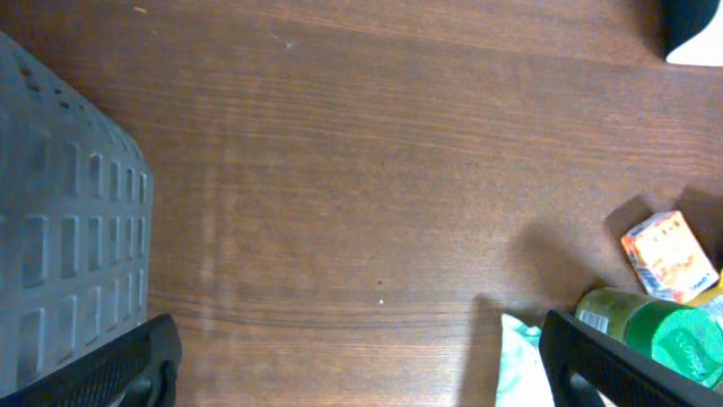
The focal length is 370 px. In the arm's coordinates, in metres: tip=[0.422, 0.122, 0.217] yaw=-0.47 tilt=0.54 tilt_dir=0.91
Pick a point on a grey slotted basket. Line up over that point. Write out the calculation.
Grey slotted basket: at (76, 179)
Where the gripper would land: (330, 262)
Offset right in the picture ≈ -0.131 m
Offset up in the picture ≈ 0.050 m
Picture right, in the arm's axes = (cos(yaw), sin(yaw)) = (cos(-0.47), sin(-0.47)) = (0.892, -0.453)
Picture up, in the arm's axes = (-sin(yaw), cos(yaw)) = (0.453, 0.892)
Move = offset right * picture right + offset up * picture up = -0.131 * (0.892, -0.453) + 0.050 * (0.453, 0.892) = (-0.094, 0.104) m
New position = tip + move = (0.422, 0.122) + (-0.094, 0.104) = (0.328, 0.226) m
Length of the move = sqrt((-0.094)^2 + 0.104^2) = 0.140 m
Lined up before moving (within 0.02 m)? 0.140 >= 0.02, so no
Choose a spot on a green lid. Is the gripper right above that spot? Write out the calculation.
Green lid: at (673, 334)
Where the gripper would land: (330, 262)
Offset right in the picture ≈ 0.252 m
Offset up in the picture ≈ -0.046 m
Picture right, in the arm's axes = (cos(yaw), sin(yaw)) = (cos(-0.47), sin(-0.47)) = (0.892, -0.453)
Picture up, in the arm's axes = (-sin(yaw), cos(yaw)) = (0.453, 0.892)
Move = offset right * picture right + offset up * picture up = 0.252 * (0.892, -0.453) + (-0.046) * (0.453, 0.892) = (0.204, -0.155) m
New position = tip + move = (0.422, 0.122) + (0.204, -0.155) = (0.626, -0.033) m
Length of the move = sqrt(0.204^2 + (-0.155)^2) = 0.256 m
Lined up (within 0.02 m)? 0.256 >= 0.02, so no
